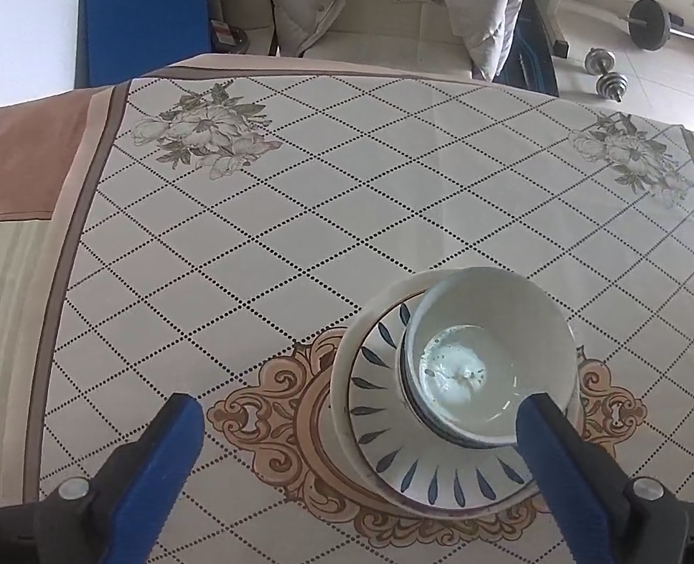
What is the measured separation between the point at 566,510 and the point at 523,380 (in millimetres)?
206

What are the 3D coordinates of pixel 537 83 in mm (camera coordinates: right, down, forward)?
(670, -699, 1332)

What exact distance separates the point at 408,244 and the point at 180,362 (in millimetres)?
244

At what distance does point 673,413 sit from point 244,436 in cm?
43.0

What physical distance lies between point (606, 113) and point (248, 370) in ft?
1.815

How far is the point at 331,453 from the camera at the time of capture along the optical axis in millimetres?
352

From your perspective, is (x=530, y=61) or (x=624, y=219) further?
(x=530, y=61)

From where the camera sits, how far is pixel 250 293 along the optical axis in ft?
1.333

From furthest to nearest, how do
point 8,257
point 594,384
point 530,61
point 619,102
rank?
1. point 619,102
2. point 530,61
3. point 8,257
4. point 594,384

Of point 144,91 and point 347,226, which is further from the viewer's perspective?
point 144,91

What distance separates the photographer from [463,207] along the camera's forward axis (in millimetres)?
439

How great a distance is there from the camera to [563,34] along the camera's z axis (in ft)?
5.231

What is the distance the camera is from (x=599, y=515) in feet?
0.223

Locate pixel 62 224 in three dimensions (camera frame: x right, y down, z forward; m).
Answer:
(-0.336, -0.066, 0.438)

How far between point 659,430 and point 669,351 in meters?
0.088

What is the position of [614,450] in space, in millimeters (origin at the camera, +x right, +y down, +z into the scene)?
(256, 163, 344)

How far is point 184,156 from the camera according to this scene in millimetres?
468

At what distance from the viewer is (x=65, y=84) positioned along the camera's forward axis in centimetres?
77.6

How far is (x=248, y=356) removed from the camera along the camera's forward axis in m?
0.384

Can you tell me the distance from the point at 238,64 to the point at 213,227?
251 mm

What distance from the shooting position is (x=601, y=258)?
0.418 meters

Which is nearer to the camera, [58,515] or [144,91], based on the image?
[58,515]

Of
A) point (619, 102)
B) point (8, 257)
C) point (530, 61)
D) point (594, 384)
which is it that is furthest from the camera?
point (619, 102)
